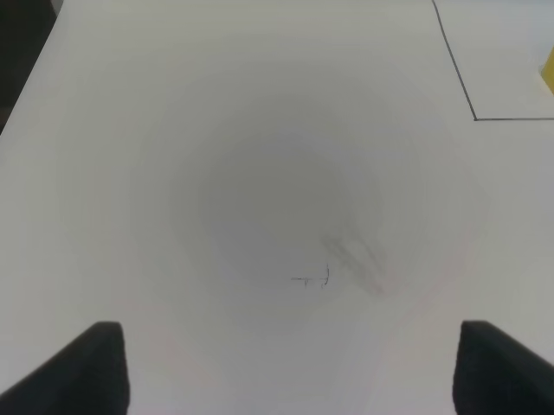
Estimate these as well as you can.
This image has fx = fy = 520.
**Let me know the depth of the surface at [486, 92].**
21.0 inches, roughly.

**Let me know the depth of the surface at [113, 96].**
21.2 inches, roughly.

**Let me know the depth of the surface at [152, 14].**
24.7 inches, roughly.

**Let me know the depth of the surface at [232, 82].**
21.7 inches, roughly.

**Let me know the depth of the surface at [415, 311].**
15.3 inches, roughly.

**Let me know the depth of the surface at [64, 213].**
17.7 inches, roughly.

**Work out how far the surface at [202, 65] is from the camera's viewpoint.**
22.4 inches from the camera.

